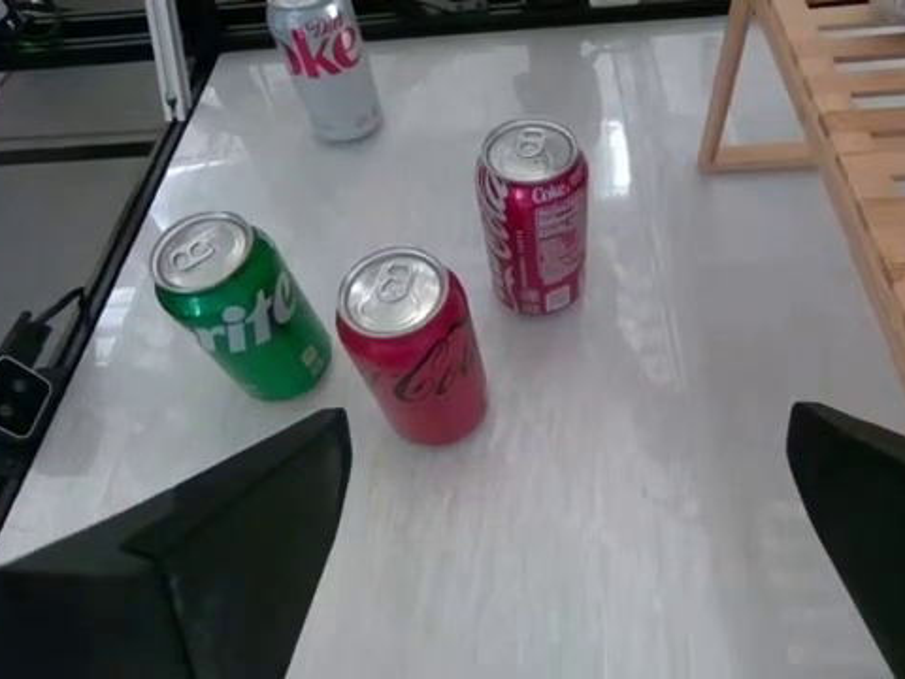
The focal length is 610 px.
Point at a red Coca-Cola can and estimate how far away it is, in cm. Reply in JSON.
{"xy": [406, 329], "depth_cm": 28.1}
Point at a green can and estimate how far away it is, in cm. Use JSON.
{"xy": [229, 293], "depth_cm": 31.1}
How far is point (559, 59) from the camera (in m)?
0.598
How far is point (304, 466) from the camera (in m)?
0.087
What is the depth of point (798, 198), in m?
0.471
